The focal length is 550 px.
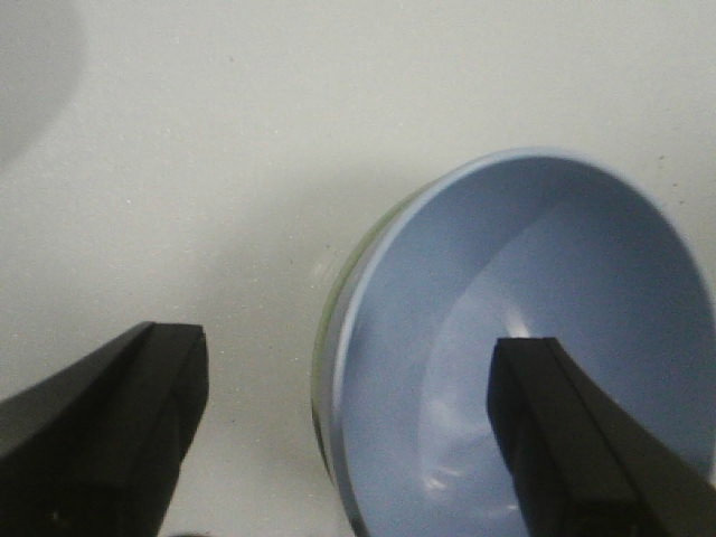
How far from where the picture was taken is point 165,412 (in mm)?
85

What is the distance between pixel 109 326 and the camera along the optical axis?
21.3 cm

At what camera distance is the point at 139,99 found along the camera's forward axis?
0.714ft

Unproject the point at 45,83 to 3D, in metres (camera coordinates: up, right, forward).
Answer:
(0.062, -0.120, 0.212)

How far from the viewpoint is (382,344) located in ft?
0.660

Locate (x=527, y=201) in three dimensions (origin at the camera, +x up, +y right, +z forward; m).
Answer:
(0.015, 0.060, 0.195)

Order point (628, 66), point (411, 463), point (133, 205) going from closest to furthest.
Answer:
point (411, 463), point (133, 205), point (628, 66)

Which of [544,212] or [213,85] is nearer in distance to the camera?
[544,212]

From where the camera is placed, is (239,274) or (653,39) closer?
(239,274)

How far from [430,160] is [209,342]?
11.8 centimetres

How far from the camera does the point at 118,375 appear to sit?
0.297 ft

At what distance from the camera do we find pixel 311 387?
22.2 centimetres

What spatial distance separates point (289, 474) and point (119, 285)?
10.0cm

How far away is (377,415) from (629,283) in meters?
0.101

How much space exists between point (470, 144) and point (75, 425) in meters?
0.195

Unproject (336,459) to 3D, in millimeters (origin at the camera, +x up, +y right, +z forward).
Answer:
(-59, -6, 150)

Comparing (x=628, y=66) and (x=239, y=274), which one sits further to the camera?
(x=628, y=66)

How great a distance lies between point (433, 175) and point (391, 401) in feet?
0.314

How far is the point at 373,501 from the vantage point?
17.3cm

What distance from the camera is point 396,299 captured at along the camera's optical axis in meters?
0.204

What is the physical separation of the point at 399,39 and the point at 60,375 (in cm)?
19.4

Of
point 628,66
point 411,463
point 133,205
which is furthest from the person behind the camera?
point 628,66

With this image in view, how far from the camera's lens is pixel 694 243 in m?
0.253
